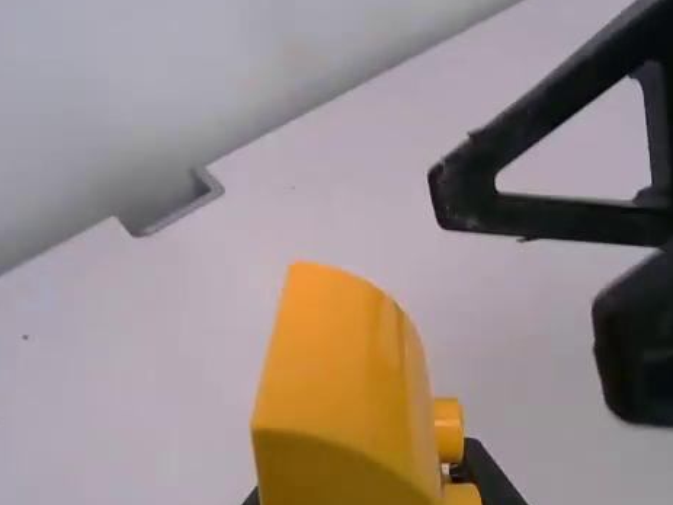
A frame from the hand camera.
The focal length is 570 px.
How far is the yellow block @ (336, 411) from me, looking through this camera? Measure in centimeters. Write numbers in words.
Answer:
six centimetres
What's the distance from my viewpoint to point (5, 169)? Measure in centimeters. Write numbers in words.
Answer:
thirty-four centimetres
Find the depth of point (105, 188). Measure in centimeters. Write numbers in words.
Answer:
thirty-nine centimetres
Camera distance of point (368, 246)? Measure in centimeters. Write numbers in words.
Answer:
thirty-five centimetres
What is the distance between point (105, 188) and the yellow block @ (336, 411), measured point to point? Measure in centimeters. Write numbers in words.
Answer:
thirty-seven centimetres
